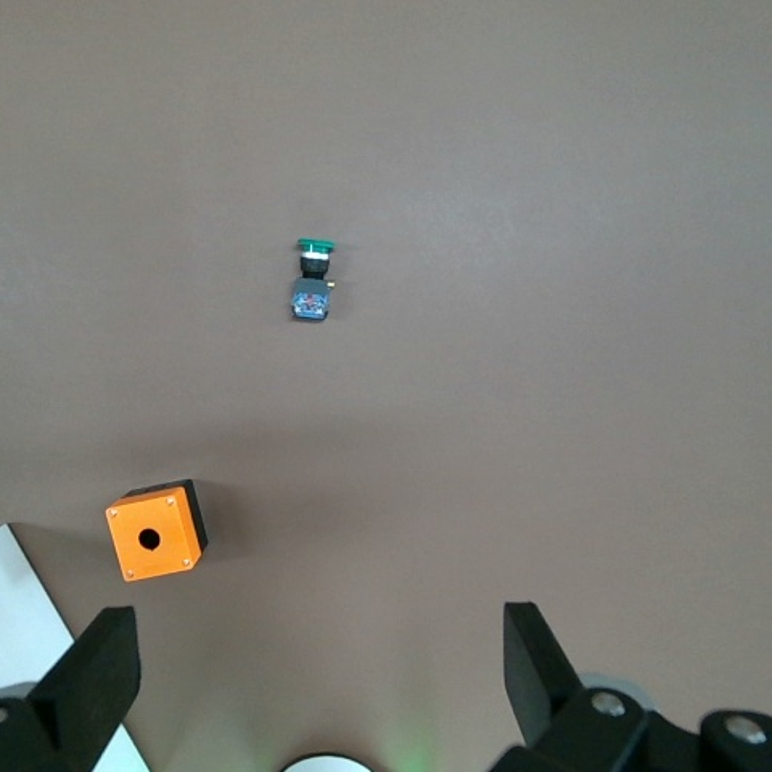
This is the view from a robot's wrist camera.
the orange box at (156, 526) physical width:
8.8 centimetres
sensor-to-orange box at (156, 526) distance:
61.1 centimetres
